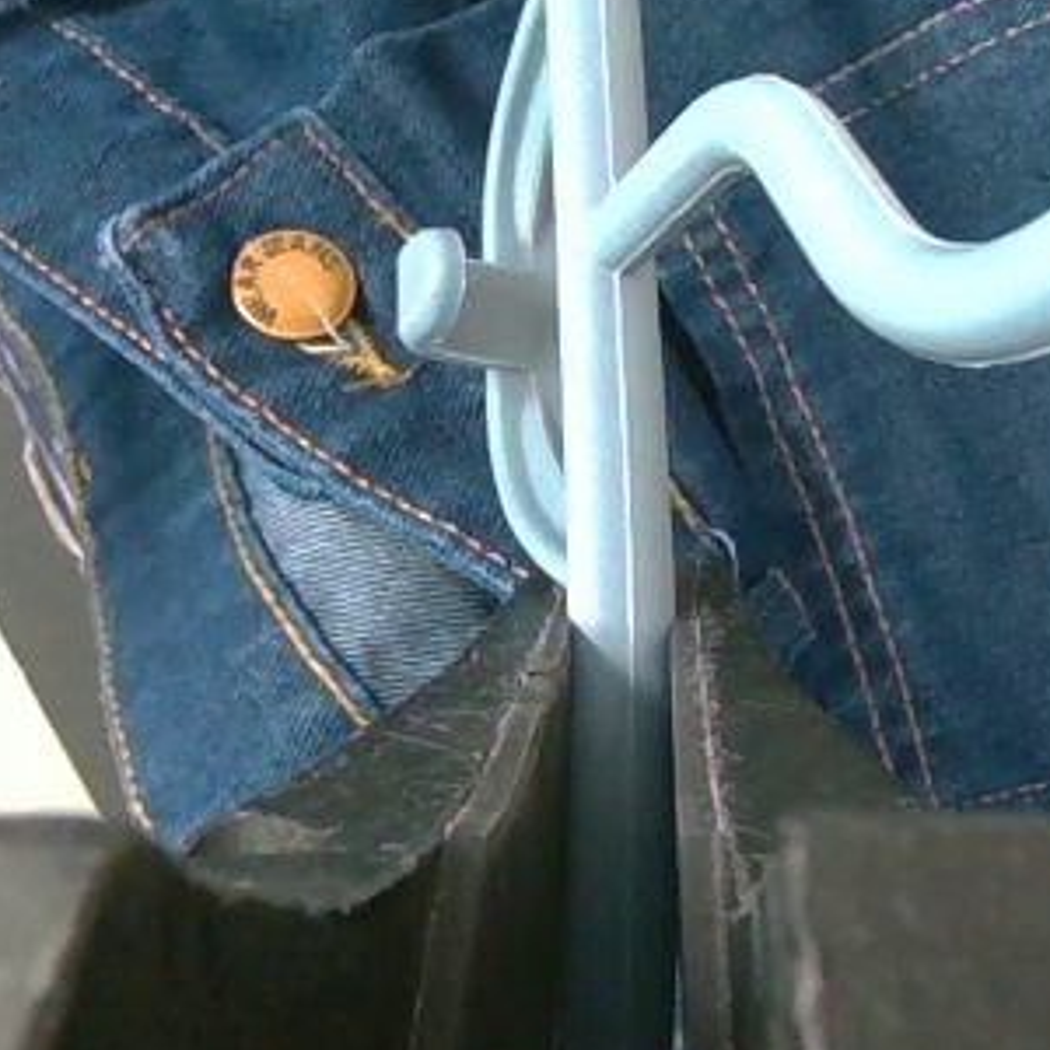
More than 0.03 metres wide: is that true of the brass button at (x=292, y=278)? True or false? false
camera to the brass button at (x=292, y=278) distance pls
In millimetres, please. Around 190 millimetres.
